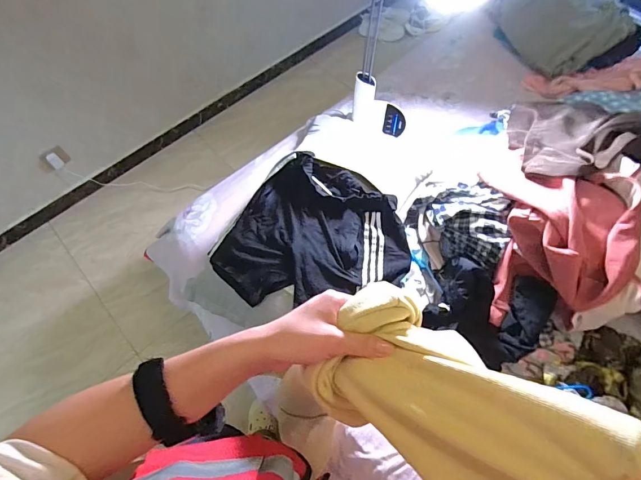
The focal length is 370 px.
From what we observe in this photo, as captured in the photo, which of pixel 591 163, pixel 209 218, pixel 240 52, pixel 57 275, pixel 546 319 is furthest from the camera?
pixel 240 52

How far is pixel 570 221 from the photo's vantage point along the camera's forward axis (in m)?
0.783

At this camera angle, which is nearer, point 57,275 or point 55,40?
point 55,40

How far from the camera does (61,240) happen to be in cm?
148.0

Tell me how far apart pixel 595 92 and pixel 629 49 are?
323mm

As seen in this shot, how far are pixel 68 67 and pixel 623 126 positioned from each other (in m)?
1.635

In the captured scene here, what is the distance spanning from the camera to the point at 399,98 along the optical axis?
127.2 cm

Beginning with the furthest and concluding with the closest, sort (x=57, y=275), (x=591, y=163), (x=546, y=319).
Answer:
(x=57, y=275) → (x=546, y=319) → (x=591, y=163)

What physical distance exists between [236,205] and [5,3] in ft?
2.697

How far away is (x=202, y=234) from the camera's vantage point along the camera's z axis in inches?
41.74

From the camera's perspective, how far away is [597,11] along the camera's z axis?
4.034ft

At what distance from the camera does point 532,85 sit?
1262 mm

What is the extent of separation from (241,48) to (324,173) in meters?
1.063

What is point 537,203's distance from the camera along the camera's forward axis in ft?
2.765

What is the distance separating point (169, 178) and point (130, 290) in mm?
523

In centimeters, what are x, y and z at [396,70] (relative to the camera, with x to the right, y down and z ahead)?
(26.9, -60.4, 133.8)

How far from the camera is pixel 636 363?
878 millimetres

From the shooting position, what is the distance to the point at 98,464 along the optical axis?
11.48 inches

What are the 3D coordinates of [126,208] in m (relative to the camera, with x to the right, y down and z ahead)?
(-0.804, -0.131, 1.521)

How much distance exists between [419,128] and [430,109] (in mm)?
115

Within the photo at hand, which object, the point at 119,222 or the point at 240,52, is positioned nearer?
the point at 119,222

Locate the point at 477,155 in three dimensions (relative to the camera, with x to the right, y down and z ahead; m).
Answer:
(0.423, -0.227, 1.025)

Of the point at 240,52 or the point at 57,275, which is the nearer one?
the point at 57,275
